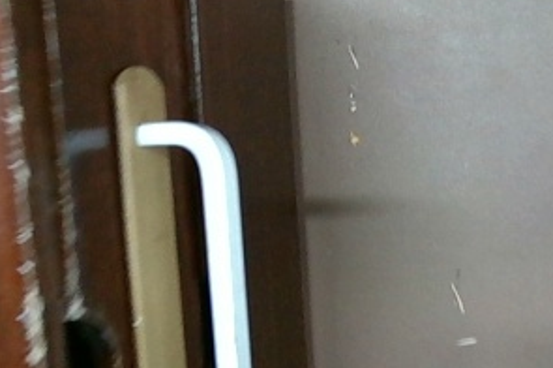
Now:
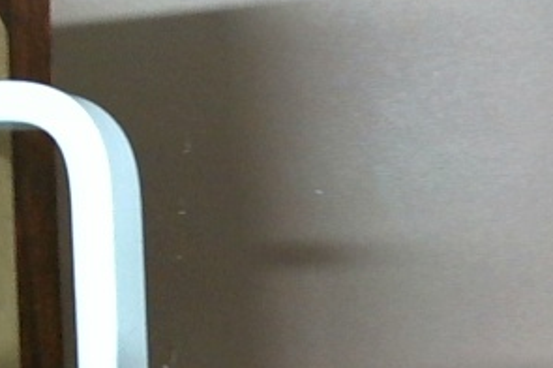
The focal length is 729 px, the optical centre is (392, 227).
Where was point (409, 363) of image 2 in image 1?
out of view
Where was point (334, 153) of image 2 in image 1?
out of view
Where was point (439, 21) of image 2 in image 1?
out of view
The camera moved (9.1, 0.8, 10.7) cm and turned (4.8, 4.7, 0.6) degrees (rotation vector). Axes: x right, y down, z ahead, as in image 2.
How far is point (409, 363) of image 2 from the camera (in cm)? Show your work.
Same point in image 1: out of view, so can't triangulate
Estimated depth ≈ 27.0 cm
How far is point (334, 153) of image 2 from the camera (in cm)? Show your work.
Same point in image 1: out of view, so can't triangulate
Estimated depth ≈ 27.3 cm
